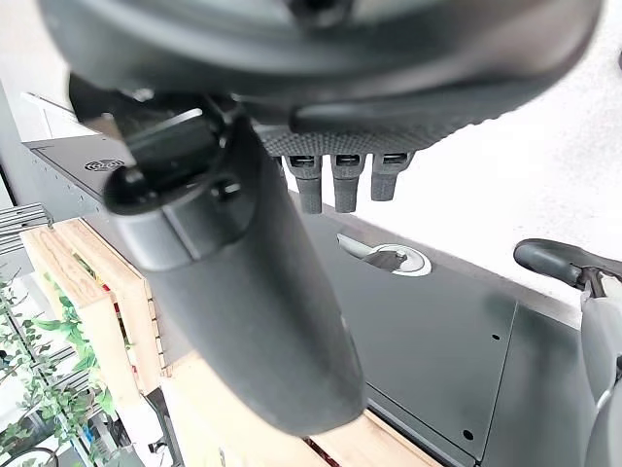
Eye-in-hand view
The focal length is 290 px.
[request] Is pixel 488,270 out past 100 centimetres from the camera?
[reply] no
[request] distance pixel 488,270 and pixel 501,398
[reply] The distance is about 27.7 centimetres.
[request] Looking at this photo, would you say pixel 485,389 is nearer to the camera than pixel 473,314?
[reply] yes
